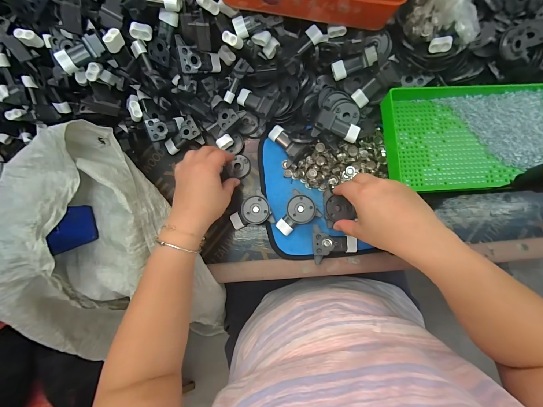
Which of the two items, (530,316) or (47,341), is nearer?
(530,316)

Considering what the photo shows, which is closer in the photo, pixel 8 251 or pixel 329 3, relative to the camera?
pixel 329 3

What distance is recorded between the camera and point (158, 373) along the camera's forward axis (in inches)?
10.94

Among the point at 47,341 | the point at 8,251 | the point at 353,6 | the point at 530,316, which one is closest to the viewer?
the point at 530,316

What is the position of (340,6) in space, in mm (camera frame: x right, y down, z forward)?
(86, -243, 299)

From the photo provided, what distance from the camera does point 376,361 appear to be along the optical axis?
259mm

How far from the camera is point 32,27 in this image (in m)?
0.338

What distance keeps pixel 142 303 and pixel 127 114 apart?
0.279 metres

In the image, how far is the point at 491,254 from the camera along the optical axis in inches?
13.83

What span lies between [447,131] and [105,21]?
50.3cm

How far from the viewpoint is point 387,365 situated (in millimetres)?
251

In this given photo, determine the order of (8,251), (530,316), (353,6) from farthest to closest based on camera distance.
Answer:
(8,251) > (353,6) > (530,316)

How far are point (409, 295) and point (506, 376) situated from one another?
21.5 cm

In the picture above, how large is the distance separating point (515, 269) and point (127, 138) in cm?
101.4

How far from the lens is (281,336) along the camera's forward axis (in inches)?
13.67

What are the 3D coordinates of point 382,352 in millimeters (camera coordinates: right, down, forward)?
(124, 167, 272)

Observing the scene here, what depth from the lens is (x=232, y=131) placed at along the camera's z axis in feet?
1.326

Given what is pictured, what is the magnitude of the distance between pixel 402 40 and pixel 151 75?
1.196 ft

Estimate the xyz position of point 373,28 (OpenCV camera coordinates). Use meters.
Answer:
(0.143, -0.245, 0.341)

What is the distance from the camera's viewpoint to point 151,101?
40.3 cm

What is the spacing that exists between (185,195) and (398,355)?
1.010ft

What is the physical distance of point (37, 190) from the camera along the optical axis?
1.197ft
